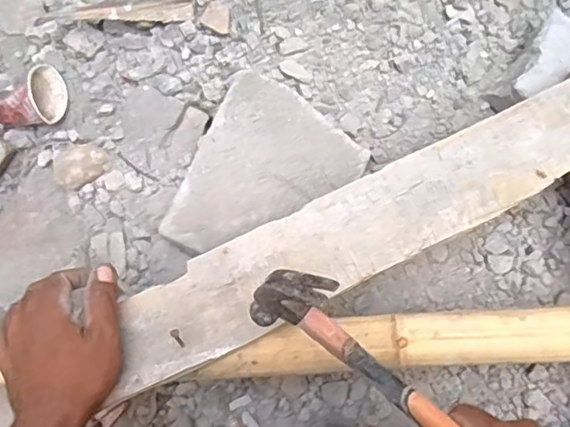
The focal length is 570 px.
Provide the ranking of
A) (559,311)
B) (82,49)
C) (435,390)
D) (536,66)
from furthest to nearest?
(82,49) > (536,66) > (435,390) > (559,311)

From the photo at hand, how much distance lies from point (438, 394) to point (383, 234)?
209mm

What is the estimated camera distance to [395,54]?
0.781 metres

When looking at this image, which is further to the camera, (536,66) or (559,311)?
(536,66)

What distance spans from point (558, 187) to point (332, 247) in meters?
0.353

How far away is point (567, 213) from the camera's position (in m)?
0.695

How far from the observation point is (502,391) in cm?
63.2

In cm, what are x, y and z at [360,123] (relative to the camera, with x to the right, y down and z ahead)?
(9.9, -11.7, 73.8)

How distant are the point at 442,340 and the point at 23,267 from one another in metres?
0.548

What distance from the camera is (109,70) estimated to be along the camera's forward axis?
2.770 feet

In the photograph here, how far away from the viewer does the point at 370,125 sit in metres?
0.740

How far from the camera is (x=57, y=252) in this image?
2.558 feet

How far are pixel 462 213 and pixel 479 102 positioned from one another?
250mm

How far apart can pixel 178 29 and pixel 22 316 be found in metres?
0.465

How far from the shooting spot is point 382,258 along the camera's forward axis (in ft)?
1.864

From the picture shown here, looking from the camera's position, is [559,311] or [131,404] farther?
[131,404]

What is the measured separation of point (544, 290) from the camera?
2.175ft

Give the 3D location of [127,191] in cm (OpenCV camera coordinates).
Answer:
(-21.2, -2.9, 79.1)

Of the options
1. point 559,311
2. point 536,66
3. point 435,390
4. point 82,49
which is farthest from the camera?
point 82,49

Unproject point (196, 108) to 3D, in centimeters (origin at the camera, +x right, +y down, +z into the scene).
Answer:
(-11.6, -14.0, 77.5)

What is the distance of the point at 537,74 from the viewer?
69.8 cm

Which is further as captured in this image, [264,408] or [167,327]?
[264,408]

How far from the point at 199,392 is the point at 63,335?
0.828 ft
